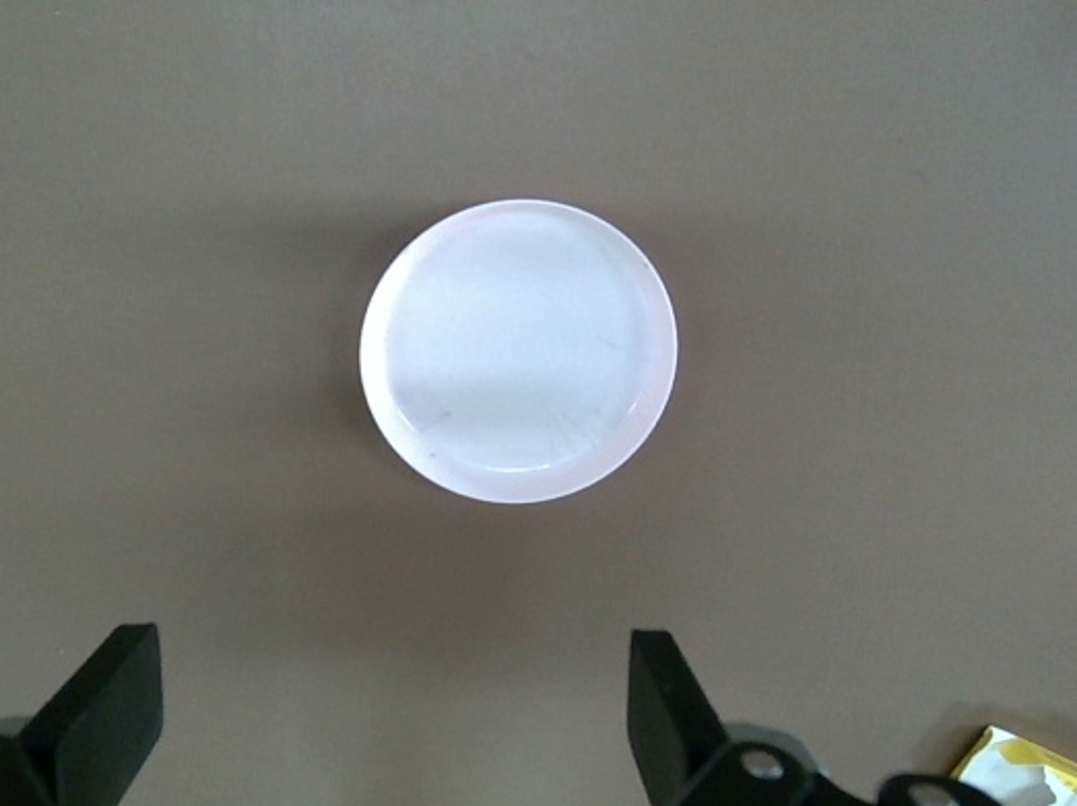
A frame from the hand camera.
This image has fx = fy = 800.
Give your best guess for how wide the pale pink plate at 518,351 is. Give it in inches. Format: JSON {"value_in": 7.3}
Looking at this photo, what's the depth of the pale pink plate at 518,351, in inches? Format: JSON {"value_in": 18.9}
Camera-to-yellow wrapper at 1028,767 range, in inches? Format: JSON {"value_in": 22.4}
